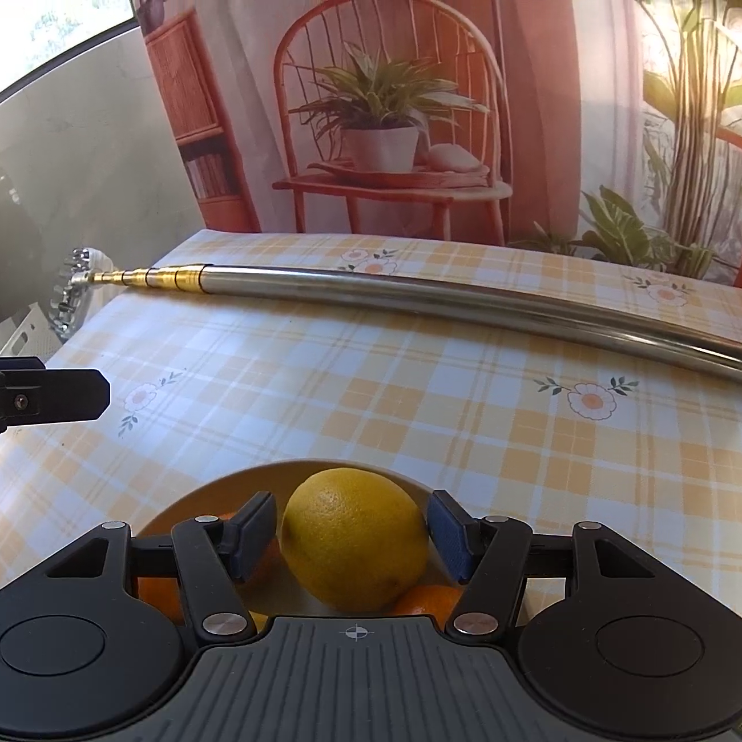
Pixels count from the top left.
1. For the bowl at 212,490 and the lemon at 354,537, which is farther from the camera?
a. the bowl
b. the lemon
a
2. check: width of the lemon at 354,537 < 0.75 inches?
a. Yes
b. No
b
